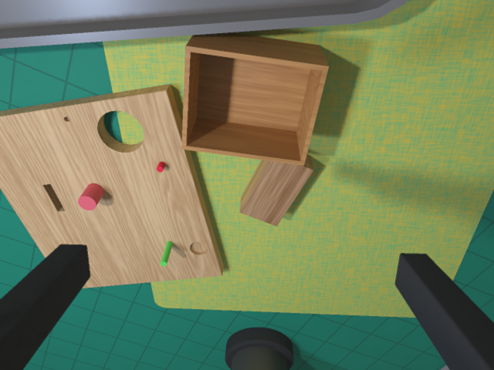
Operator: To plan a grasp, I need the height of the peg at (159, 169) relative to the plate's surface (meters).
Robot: about 0.009 metres
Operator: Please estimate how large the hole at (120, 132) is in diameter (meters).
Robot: about 0.039 metres
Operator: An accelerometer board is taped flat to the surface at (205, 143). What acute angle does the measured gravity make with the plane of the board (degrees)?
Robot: about 0°
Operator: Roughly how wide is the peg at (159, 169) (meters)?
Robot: about 0.006 metres
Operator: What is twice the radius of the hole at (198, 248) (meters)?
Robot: about 0.019 metres
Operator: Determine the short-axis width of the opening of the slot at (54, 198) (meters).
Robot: about 0.008 metres
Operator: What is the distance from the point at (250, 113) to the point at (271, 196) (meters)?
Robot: about 0.076 metres
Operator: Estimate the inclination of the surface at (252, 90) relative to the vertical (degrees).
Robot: about 90°
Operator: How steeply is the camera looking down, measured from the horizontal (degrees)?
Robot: about 56°
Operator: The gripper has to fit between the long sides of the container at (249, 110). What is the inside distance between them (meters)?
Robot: about 0.069 metres
